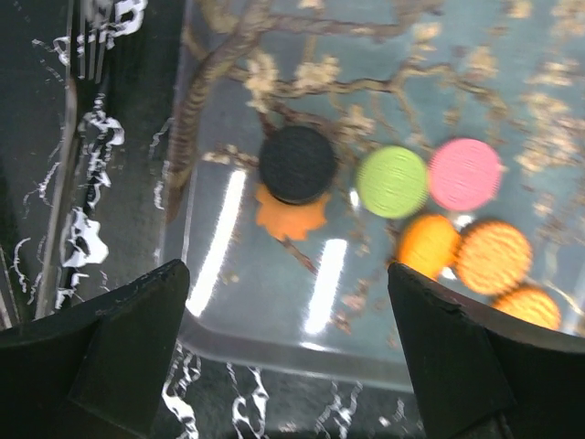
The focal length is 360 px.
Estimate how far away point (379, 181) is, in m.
0.219
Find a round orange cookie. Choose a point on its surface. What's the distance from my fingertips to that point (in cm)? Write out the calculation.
Where the fingertips would meet: at (289, 269), depth ~ 14.9 cm
Round orange cookie: at (494, 255), depth ~ 22.7 cm
Forward = object depth - fingertip depth = 22.7 - 14.9 = 7.8 cm
Right of the fingertips ~ 13.1 cm
Down from the fingertips ~ 0.2 cm
Total distance = sqrt(forward**2 + right**2 + down**2) = sqrt(7.8**2 + 13.1**2 + 0.2**2) = 15.2 cm
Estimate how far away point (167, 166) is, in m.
0.231
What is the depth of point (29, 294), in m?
0.248
